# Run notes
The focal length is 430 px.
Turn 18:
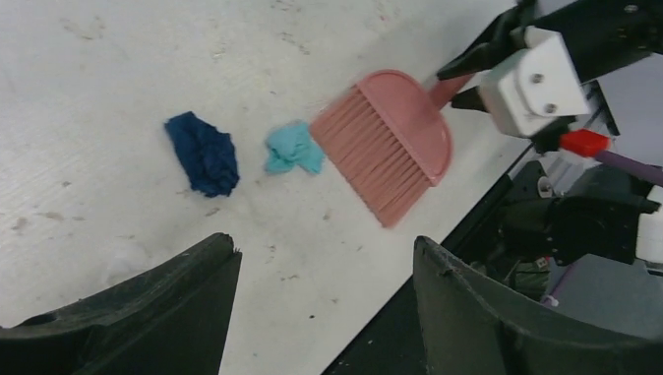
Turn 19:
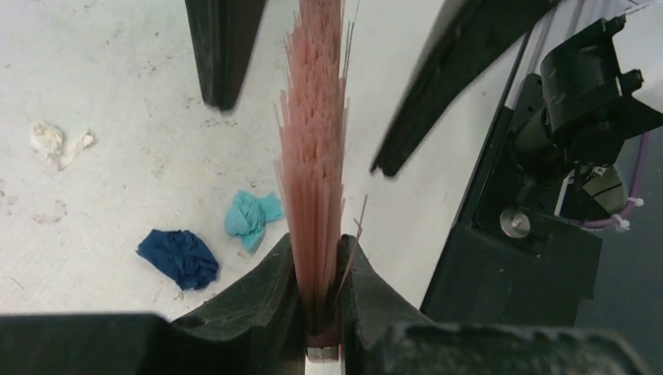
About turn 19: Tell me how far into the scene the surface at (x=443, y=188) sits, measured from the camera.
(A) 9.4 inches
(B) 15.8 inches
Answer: (B) 15.8 inches
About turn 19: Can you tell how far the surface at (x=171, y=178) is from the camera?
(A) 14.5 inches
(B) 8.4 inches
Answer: (A) 14.5 inches
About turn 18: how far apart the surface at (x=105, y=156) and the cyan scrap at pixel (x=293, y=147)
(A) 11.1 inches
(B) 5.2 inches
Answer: (B) 5.2 inches
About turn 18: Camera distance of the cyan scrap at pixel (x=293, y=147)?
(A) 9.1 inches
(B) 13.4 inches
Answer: (B) 13.4 inches
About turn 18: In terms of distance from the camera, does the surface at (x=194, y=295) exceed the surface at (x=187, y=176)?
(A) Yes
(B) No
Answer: (B) No
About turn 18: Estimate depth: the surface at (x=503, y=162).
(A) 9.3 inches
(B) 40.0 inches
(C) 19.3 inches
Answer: (C) 19.3 inches
